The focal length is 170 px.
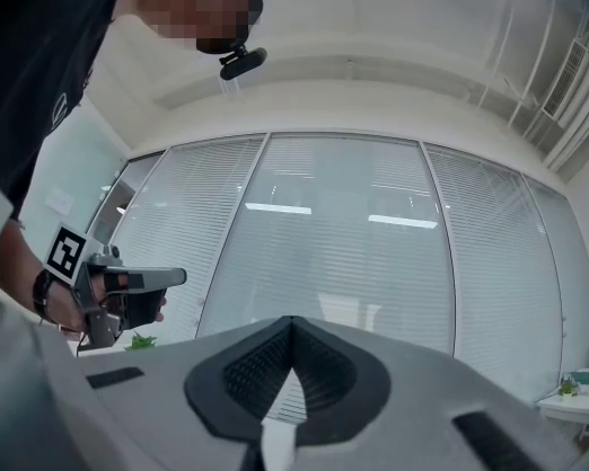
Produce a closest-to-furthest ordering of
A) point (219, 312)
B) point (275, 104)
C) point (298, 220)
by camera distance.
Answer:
point (219, 312) → point (298, 220) → point (275, 104)

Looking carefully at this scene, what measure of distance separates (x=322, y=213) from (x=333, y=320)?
495mm

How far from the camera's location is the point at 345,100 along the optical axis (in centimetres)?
134.1

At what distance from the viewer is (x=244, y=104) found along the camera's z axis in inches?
62.48

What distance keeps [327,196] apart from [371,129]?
0.750 m

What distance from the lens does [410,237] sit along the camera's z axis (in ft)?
2.346

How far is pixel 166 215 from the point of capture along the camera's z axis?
100.3cm

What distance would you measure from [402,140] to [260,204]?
109.4cm

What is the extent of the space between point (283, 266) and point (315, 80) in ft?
7.476

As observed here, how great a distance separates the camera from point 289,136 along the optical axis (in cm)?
117.5

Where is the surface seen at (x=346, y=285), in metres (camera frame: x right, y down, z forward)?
(0.216, 0.207, 0.671)

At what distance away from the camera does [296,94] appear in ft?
4.986

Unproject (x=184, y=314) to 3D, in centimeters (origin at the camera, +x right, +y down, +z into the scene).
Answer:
(-53.5, 39.0, 70.0)

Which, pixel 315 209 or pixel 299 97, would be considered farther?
pixel 299 97

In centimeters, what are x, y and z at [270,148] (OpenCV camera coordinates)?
(-17.4, -63.3, 114.4)

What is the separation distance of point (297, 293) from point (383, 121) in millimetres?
1437

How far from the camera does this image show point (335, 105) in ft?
4.308

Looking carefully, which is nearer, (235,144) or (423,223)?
(423,223)

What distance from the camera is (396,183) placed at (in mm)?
860

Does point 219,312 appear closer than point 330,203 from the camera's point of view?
Yes

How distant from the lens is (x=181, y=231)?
36.21 inches

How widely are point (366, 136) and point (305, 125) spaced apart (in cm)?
47.7

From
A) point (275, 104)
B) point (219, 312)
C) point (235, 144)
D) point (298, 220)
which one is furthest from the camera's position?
point (275, 104)
